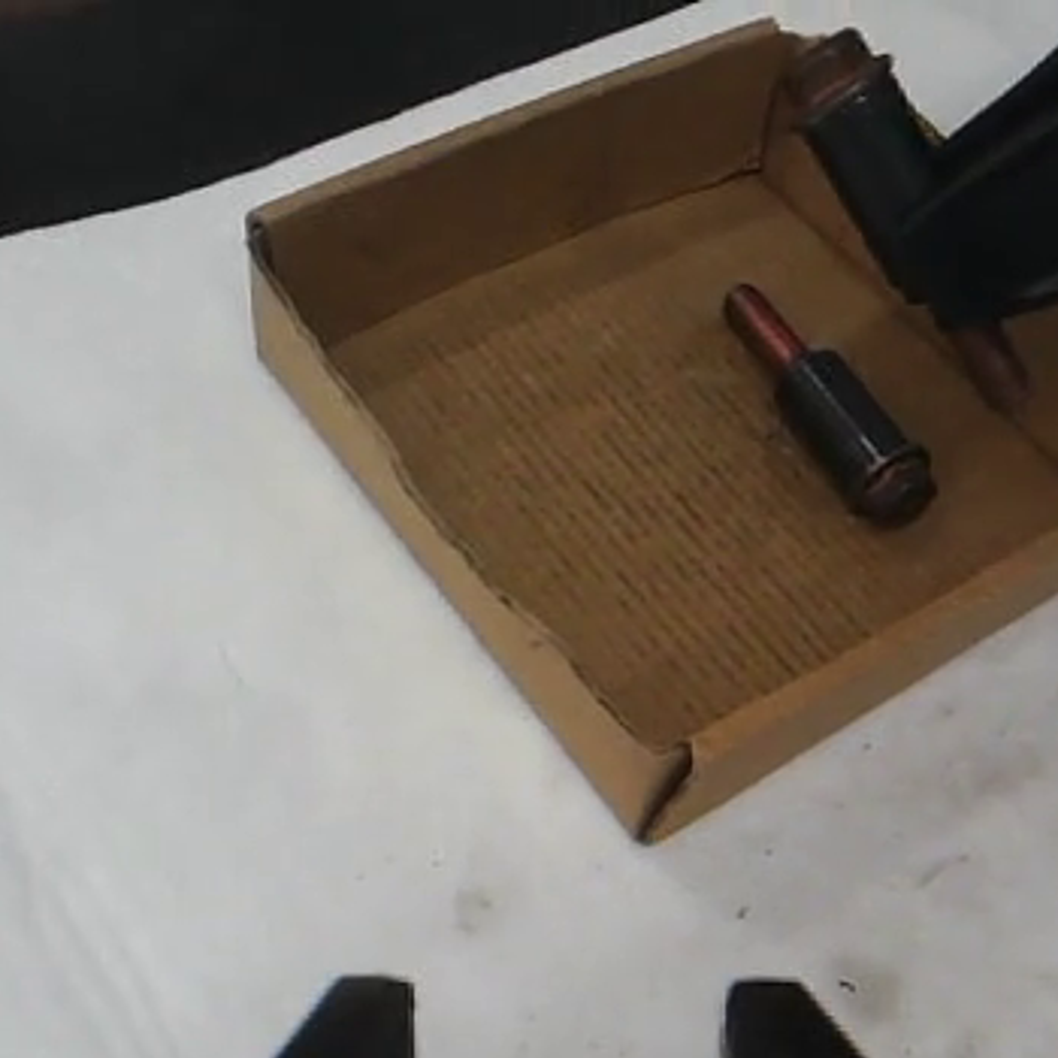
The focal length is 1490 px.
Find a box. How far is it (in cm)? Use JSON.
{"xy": [491, 309], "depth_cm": 35.9}
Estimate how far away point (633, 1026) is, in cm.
27.2
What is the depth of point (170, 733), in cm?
29.0
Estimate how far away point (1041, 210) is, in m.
0.252
